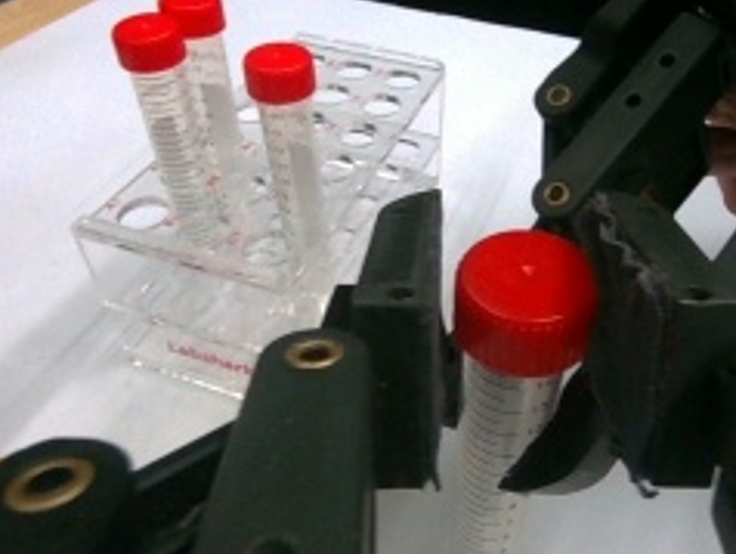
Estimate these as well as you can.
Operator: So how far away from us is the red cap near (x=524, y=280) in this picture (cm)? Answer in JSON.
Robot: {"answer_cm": 9.0}
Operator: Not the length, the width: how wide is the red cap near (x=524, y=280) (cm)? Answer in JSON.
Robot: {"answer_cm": 1.8}
